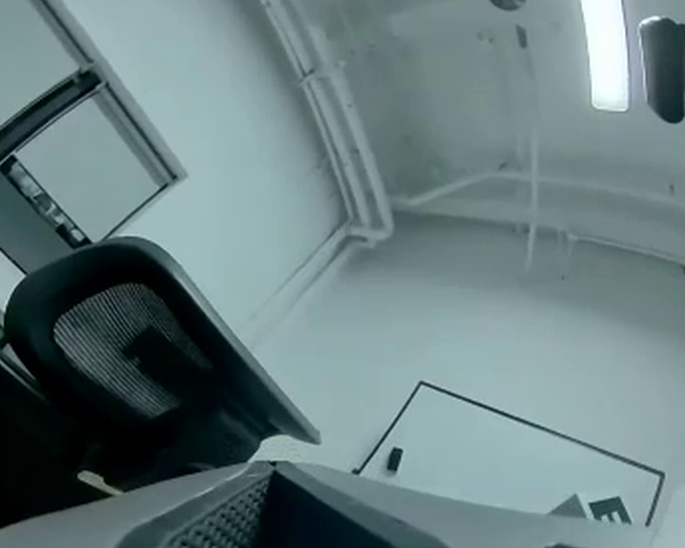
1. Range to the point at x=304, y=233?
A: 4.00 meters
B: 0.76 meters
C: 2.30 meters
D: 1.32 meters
C
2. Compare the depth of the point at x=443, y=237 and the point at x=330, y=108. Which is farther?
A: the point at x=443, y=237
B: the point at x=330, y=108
A
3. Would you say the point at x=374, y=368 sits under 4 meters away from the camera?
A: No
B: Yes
B
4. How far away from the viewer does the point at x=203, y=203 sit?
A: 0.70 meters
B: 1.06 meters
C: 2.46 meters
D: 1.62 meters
D
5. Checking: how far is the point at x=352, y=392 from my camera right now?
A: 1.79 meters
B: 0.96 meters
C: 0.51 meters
A
